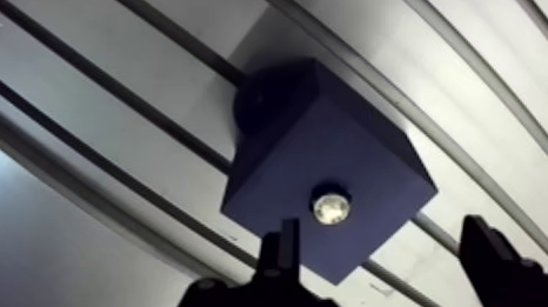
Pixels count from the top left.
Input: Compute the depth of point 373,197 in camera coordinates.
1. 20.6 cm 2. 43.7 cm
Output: 1.
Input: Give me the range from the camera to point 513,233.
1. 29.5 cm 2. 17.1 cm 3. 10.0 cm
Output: 1.
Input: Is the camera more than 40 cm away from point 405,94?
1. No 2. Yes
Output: 1.
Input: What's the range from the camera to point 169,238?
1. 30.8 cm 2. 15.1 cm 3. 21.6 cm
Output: 1.
